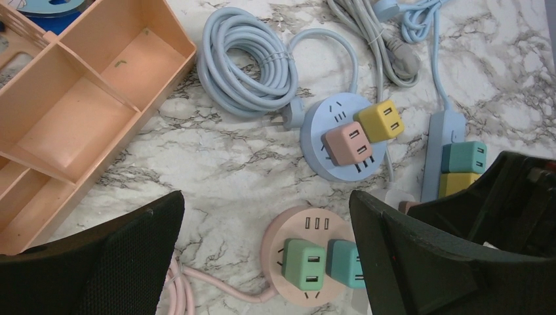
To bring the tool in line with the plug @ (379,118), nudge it right.
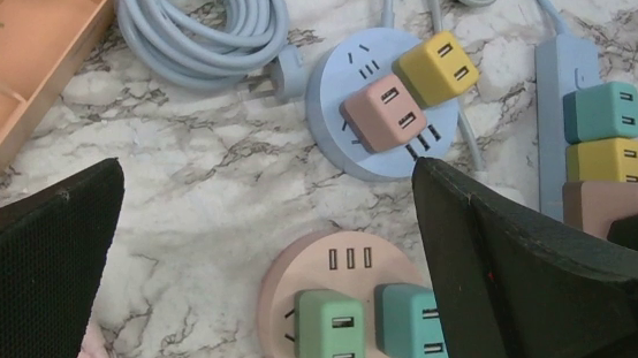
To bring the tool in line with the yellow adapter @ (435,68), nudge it right.
